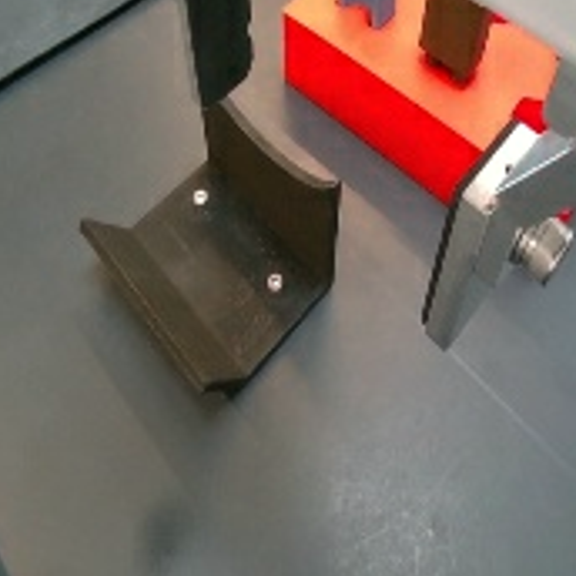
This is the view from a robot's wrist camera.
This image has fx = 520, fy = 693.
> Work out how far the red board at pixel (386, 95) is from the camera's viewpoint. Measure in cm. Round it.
That's 36 cm.
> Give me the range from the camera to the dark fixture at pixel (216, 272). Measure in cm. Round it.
The camera is 34 cm from the dark fixture at pixel (216, 272).
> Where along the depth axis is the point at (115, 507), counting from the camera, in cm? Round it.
I'd estimate 28 cm.
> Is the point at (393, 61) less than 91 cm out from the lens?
Yes.
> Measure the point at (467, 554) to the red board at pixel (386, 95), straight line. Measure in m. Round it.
The distance is about 0.23 m.
